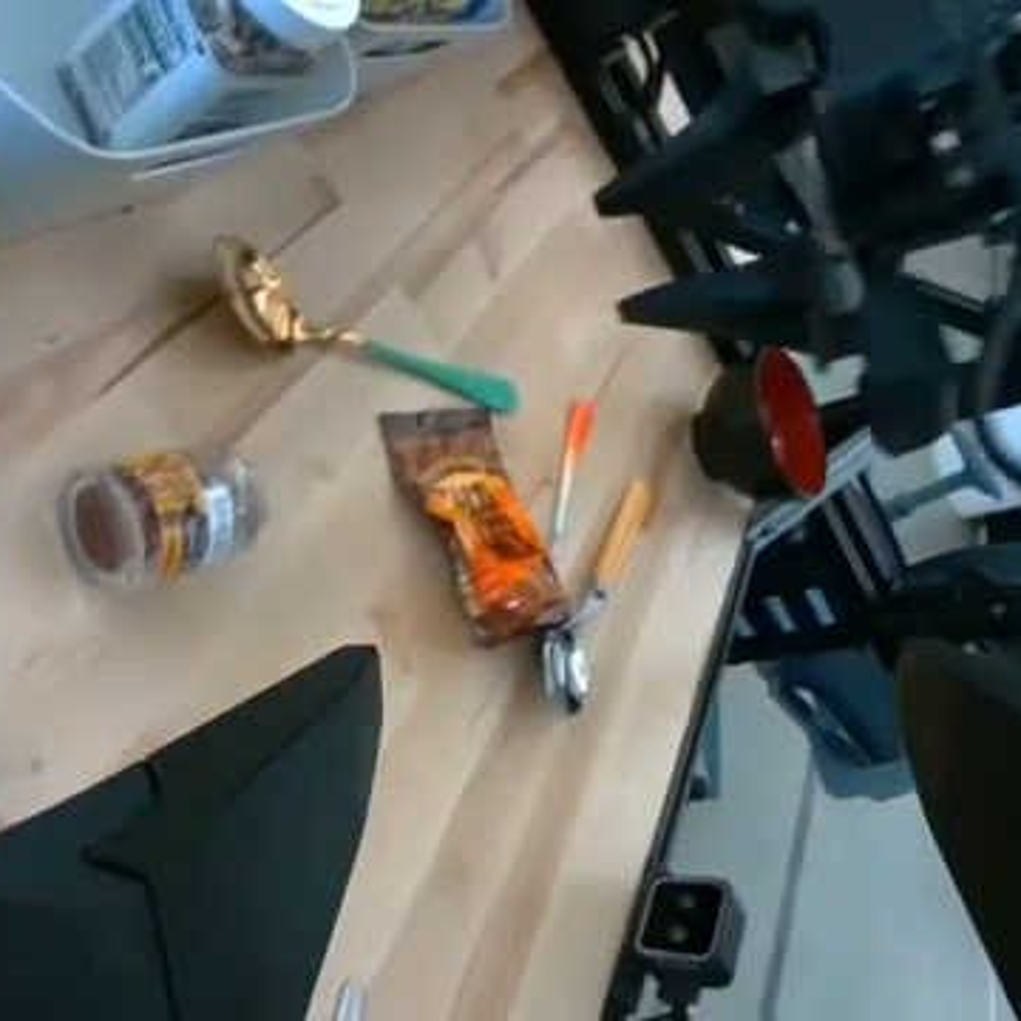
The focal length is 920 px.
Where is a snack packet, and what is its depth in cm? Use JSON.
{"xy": [449, 472], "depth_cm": 44.5}
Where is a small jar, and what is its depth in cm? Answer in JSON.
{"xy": [165, 511], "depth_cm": 27.8}
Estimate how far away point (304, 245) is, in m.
0.404
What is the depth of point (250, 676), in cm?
33.5
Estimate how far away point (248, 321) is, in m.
0.347
